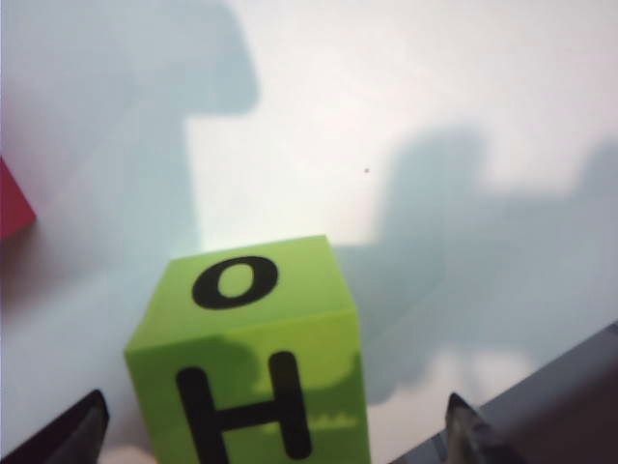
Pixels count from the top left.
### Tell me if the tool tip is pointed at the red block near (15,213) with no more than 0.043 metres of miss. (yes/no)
no

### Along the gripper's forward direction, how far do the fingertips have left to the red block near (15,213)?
approx. 4.4 centimetres

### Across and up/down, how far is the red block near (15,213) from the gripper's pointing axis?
7.5 centimetres left and 2.5 centimetres up

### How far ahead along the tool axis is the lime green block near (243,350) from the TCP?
approx. 0.8 centimetres

